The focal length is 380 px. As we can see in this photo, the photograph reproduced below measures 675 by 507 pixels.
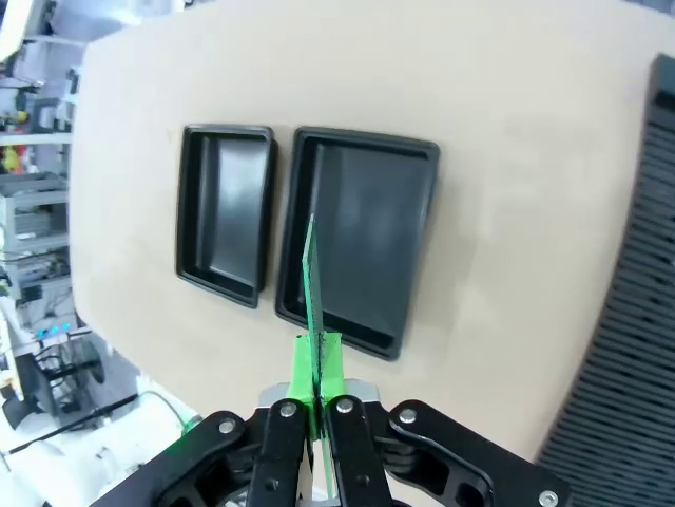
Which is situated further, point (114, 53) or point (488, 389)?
point (114, 53)

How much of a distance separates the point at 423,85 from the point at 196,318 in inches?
15.78

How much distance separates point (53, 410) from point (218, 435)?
3.080m

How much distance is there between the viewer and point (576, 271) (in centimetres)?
26.9

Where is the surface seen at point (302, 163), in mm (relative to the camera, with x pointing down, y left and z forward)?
(-94, 35, 349)

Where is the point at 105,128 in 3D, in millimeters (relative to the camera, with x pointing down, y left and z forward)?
(-234, 405, 548)

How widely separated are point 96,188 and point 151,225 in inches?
7.72

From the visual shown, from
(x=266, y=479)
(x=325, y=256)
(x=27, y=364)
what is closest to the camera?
(x=266, y=479)

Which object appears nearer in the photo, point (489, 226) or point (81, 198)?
point (489, 226)

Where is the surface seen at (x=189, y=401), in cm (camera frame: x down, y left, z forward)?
(21.7, 23.6, 54.2)

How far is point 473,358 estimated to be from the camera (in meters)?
0.323

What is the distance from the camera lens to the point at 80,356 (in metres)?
2.684

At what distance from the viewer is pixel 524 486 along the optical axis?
0.238 ft

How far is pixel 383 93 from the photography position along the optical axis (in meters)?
0.322

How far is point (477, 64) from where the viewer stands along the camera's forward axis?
278mm

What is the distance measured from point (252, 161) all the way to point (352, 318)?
0.658ft

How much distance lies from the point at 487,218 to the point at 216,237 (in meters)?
0.309

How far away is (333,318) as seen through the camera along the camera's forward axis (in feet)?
1.240

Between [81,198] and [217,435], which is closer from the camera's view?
[217,435]

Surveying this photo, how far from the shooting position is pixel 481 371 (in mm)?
320

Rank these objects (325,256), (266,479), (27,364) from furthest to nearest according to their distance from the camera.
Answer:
(27,364) → (325,256) → (266,479)

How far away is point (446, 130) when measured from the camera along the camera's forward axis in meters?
0.302

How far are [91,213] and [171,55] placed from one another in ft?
1.125
